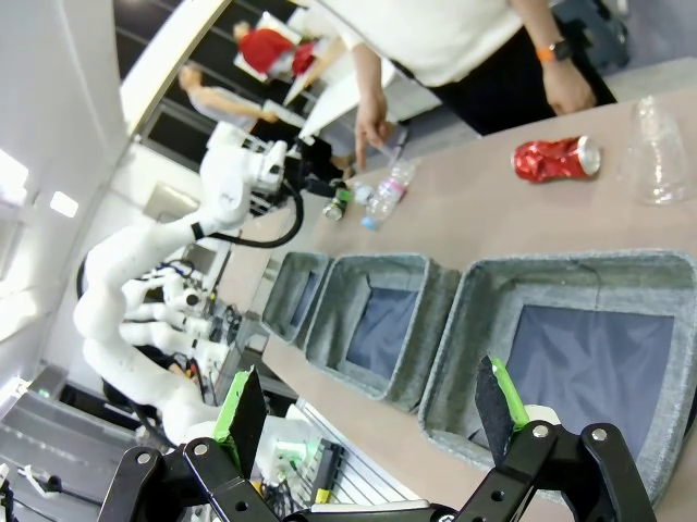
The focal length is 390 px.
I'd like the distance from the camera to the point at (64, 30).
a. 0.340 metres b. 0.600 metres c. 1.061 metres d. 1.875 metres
d. 1.875 metres

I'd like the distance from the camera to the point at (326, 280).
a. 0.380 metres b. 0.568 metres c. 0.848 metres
c. 0.848 metres

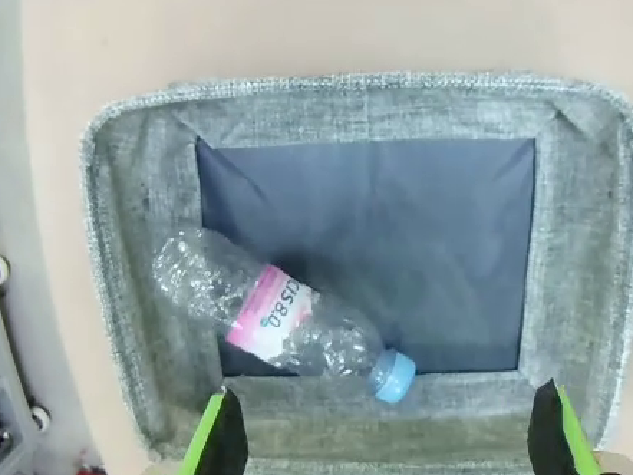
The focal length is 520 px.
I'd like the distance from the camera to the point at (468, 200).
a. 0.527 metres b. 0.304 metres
b. 0.304 metres

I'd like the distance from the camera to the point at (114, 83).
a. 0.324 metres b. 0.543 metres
a. 0.324 metres

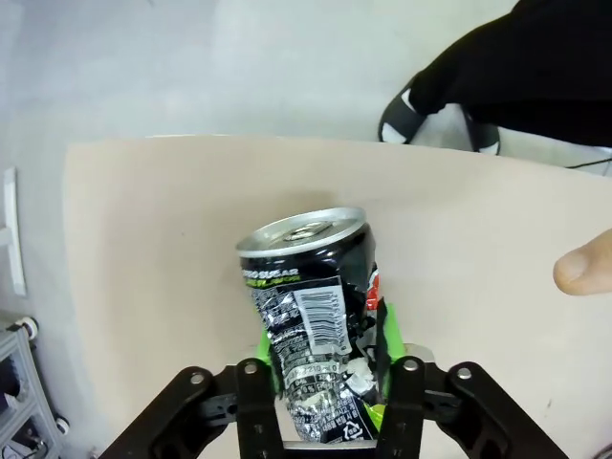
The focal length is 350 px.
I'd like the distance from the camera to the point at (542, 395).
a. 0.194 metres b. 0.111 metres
a. 0.194 metres

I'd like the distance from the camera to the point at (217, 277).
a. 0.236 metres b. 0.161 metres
b. 0.161 metres

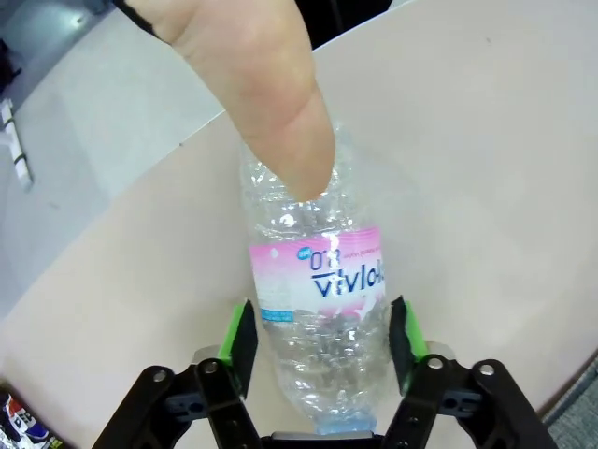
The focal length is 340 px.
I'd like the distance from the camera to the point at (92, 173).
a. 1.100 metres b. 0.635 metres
a. 1.100 metres

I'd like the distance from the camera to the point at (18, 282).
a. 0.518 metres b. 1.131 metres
b. 1.131 metres

